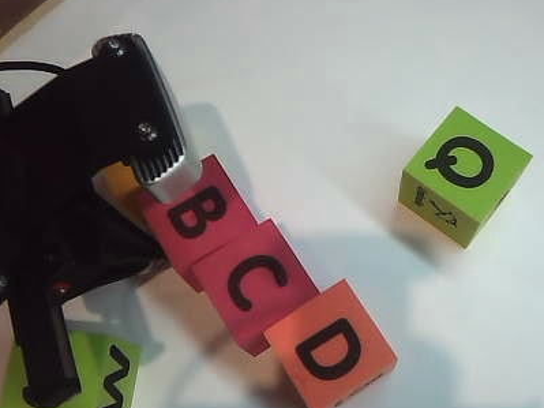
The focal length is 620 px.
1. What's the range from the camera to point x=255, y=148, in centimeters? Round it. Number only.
41
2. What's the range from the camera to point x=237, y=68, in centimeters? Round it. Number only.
43
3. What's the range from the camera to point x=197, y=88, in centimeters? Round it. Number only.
43
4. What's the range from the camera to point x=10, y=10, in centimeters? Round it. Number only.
45
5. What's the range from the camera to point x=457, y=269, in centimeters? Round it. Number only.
36
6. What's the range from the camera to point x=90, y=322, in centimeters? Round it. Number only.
38
